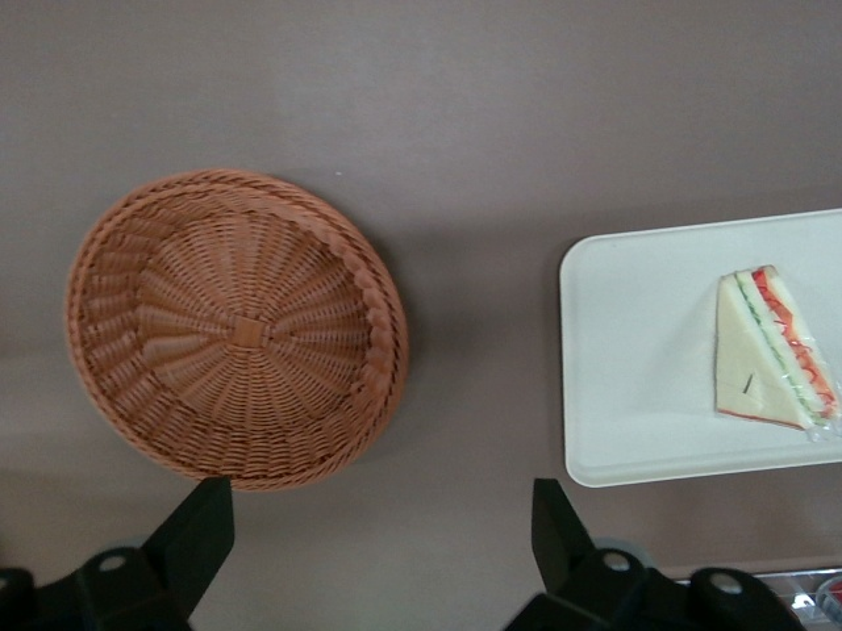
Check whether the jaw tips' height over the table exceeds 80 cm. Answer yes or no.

No.

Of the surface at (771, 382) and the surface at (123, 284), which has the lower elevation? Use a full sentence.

The one that's lower is the surface at (123, 284).

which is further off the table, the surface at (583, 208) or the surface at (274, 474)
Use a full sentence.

Of the surface at (583, 208) and the surface at (274, 474), the surface at (274, 474) is higher.

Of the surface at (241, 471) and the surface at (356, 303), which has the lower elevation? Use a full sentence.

The one that's lower is the surface at (356, 303).

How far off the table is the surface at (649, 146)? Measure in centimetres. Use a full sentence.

Measured up from the table, the surface at (649, 146) is at 0.0 cm.

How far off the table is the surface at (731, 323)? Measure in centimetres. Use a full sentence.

Relative to the table, the height of the surface at (731, 323) is 2.2 cm.

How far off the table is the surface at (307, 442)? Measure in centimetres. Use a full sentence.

Measured up from the table, the surface at (307, 442) is at 2.7 cm.

